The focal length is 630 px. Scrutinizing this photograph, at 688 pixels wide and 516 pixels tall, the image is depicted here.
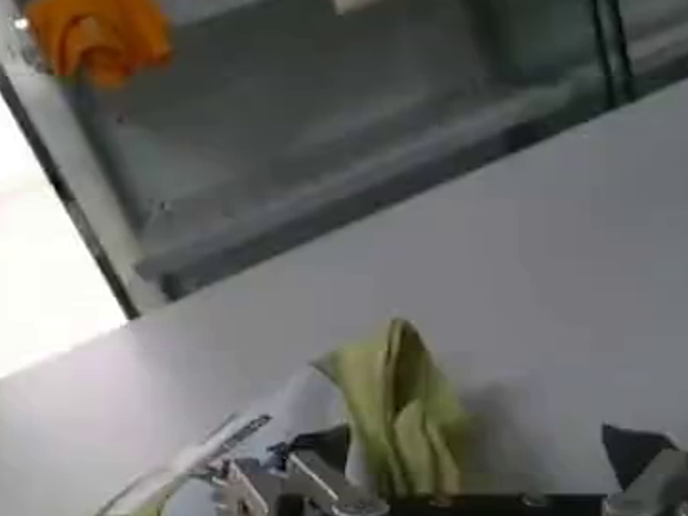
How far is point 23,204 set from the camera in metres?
1.64

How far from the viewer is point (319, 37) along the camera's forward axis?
1477 millimetres

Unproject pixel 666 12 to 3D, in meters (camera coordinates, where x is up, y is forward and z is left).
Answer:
(0.684, 1.650, -0.891)

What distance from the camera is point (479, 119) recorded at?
125.5 centimetres

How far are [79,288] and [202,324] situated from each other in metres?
1.29

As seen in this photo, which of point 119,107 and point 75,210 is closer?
point 75,210

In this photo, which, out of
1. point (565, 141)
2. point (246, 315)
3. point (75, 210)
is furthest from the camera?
point (75, 210)

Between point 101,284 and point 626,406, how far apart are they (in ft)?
5.37

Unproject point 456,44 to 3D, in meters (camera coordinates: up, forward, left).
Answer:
(0.527, 1.550, -0.281)

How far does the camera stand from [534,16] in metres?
1.49

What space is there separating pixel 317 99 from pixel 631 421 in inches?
53.40

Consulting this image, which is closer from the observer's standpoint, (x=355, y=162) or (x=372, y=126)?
(x=355, y=162)

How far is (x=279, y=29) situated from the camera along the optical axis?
1.46 metres

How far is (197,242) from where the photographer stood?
1.15 metres

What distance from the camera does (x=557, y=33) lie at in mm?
1526

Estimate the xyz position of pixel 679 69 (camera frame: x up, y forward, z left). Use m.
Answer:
(0.525, 1.637, -0.926)

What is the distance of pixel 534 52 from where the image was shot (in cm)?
150.8

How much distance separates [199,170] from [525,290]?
1217mm

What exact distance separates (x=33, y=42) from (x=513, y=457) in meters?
1.07

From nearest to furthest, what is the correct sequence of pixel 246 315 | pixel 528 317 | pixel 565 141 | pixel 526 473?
1. pixel 526 473
2. pixel 528 317
3. pixel 246 315
4. pixel 565 141

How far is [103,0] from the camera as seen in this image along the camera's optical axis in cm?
104.6

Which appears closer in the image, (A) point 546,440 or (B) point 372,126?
(A) point 546,440

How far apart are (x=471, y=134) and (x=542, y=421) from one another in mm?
1020
